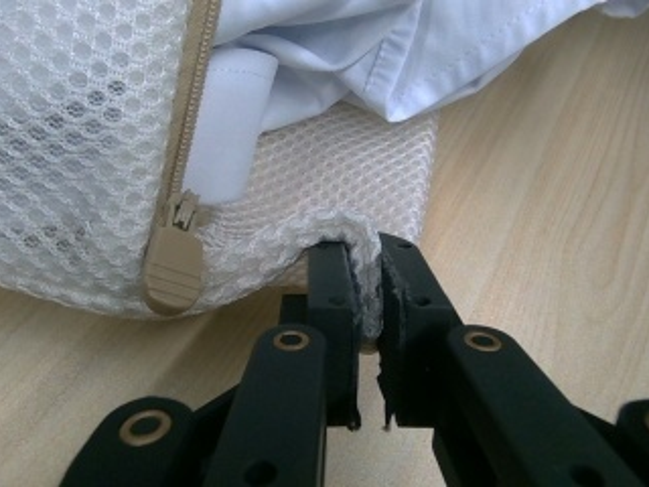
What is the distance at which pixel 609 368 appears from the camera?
139 mm

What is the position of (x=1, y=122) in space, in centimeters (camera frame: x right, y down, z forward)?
(-6.8, -2.5, 9.0)

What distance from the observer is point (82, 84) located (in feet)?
0.296

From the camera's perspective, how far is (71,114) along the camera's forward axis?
9.1 centimetres

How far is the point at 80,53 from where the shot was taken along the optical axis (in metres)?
0.089

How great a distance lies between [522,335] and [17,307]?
0.478ft

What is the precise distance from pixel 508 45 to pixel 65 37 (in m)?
0.117

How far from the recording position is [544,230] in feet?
0.518

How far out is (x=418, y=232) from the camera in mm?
144

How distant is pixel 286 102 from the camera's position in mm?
143

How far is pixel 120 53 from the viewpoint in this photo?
0.296ft

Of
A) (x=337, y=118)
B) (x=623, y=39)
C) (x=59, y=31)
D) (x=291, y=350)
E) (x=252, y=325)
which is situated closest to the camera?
(x=291, y=350)

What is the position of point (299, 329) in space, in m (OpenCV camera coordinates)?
(-0.004, 0.014, 0.069)

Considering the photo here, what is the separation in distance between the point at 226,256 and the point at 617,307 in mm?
133

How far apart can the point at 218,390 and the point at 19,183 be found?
0.068 meters

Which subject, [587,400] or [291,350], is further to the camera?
[587,400]

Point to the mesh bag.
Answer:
[33,143]

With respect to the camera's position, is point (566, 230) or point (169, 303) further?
point (566, 230)
